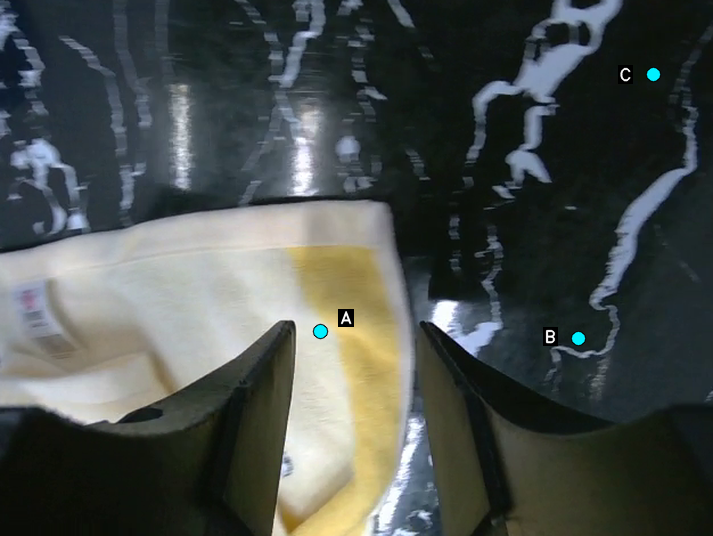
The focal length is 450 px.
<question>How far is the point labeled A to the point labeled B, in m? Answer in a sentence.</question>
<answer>My estimate is 0.094 meters.</answer>
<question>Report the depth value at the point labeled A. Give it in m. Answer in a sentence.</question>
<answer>I'd say 0.177 meters.</answer>
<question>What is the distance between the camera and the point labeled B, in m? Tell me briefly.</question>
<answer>0.153 meters or so.</answer>
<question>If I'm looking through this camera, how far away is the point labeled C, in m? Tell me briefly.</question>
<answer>Around 0.117 meters.</answer>
